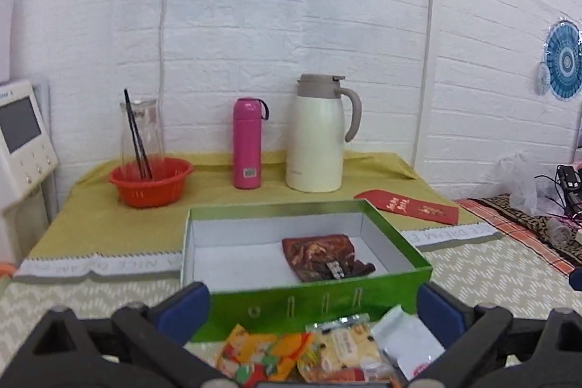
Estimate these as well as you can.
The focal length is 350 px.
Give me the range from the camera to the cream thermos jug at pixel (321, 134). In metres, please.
0.745 m
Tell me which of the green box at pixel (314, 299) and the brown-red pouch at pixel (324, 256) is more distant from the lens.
the brown-red pouch
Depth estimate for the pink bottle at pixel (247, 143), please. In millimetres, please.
740 mm
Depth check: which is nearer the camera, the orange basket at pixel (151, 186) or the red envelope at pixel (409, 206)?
the orange basket
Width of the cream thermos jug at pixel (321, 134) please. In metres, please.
0.147 m
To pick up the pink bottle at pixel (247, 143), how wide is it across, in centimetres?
6.4 cm
